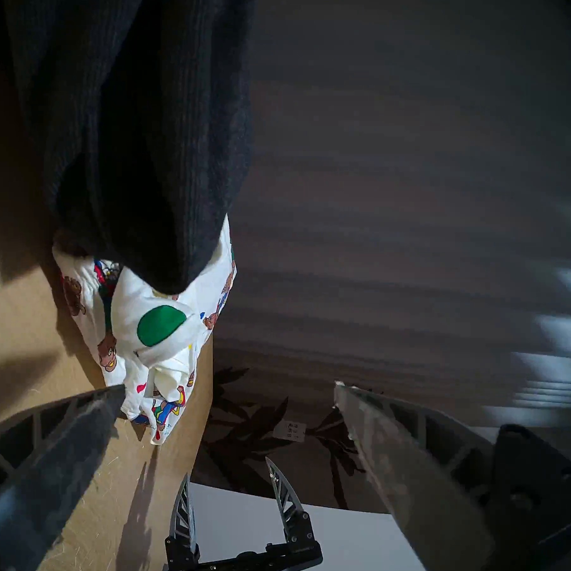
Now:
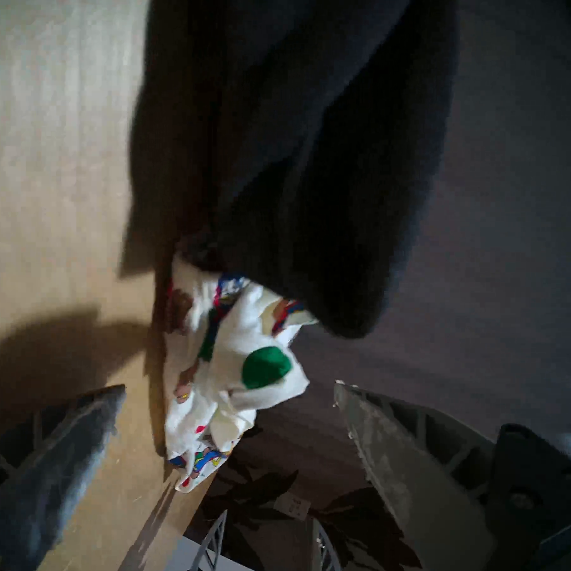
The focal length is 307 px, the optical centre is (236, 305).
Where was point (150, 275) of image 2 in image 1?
[37, 272]
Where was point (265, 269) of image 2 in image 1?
[103, 252]
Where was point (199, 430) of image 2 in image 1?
[140, 389]
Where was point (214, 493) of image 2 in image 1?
[216, 436]
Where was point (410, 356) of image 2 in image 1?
[367, 270]
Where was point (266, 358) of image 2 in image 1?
[158, 317]
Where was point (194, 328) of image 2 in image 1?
[90, 306]
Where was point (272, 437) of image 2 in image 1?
[258, 373]
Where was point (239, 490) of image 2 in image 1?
[240, 429]
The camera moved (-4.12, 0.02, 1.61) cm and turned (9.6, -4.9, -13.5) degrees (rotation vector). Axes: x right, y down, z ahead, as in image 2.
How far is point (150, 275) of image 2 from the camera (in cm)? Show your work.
Match in image 1: (37, 272)
Lens distortion: too large to triangulate
Depth ~ 12.9 cm
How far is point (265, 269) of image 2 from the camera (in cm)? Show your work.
Match in image 1: (103, 252)
Lens distortion: small
Without the rotation = (103, 252) rotated by (-9.6, 4.9, 13.5) degrees = (145, 279)
Parallax in x = 145 - 265 = -120 px
Pixels from centre = 145 - 236 = -91 px
Depth = (focal length * move right - pixels from centre * move ahead) / parallax = (307 * (-4.12) - (-91) * 1.61) / (-120) = (-1264.84 - (-146.51)) / (-120) = -1118.33 / (-120) = 9.3 cm
